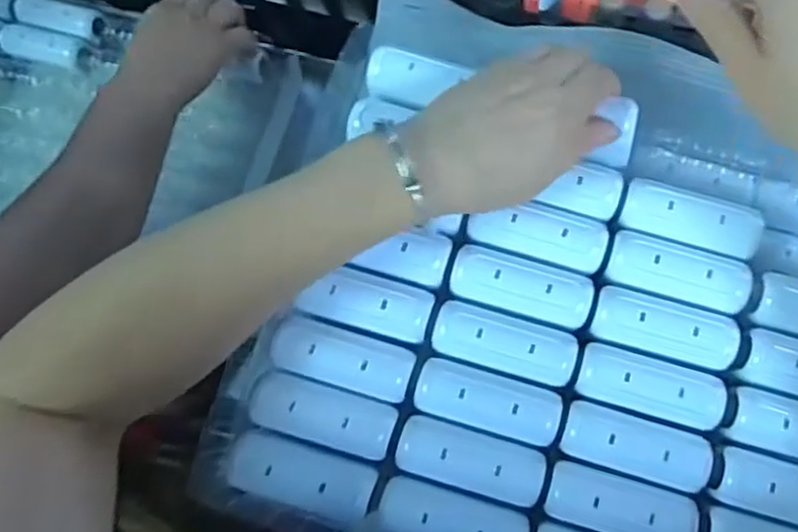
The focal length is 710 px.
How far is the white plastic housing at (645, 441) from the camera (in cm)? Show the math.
Endpoints: (565, 425), (711, 470)
Physical span ≈ 7.8 cm
Apparent span = √((711 − 565)² + (470 − 425)²) = 153 px
Depth = focal length × physical span / apparent span = 710 × 7.8 / 153 = 36.2 cm
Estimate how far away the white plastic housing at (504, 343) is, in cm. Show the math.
Endpoints: (434, 324), (575, 365)
Physical span ≈ 7.8 cm
Apparent span = √((575 − 434)² + (365 − 324)²) = 147 px
Depth = focal length × physical span / apparent span = 710 × 7.8 / 147 = 37.7 cm
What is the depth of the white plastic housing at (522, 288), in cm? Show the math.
Endpoints: (453, 267), (591, 308)
Physical span ≈ 7.7 cm
Apparent span = √((591 − 453)² + (308 − 267)²) = 144 px
Depth = focal length × physical span / apparent span = 710 × 7.7 / 144 = 38.0 cm
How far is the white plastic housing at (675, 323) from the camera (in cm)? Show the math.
Endpoints: (595, 310), (739, 349)
Physical span ≈ 7.9 cm
Apparent span = √((739 − 595)² + (349 − 310)²) = 149 px
Depth = focal length × physical span / apparent span = 710 × 7.9 / 149 = 37.6 cm
